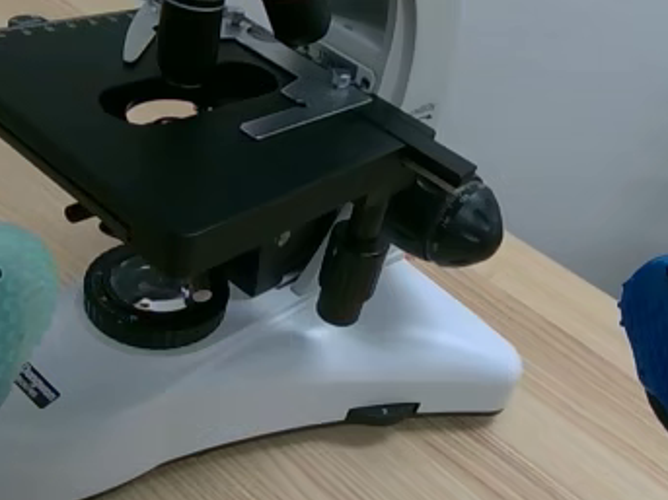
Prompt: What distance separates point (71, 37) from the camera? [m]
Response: Somewhere near 0.313 metres.

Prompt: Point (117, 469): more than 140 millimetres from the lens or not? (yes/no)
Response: yes

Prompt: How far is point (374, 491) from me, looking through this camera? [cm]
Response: It's 40.4 centimetres away.

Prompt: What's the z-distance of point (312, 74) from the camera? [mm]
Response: Roughly 335 millimetres.

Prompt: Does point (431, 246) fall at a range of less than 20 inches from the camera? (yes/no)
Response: yes

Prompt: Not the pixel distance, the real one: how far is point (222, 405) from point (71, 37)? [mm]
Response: About 176 millimetres, straight-line.

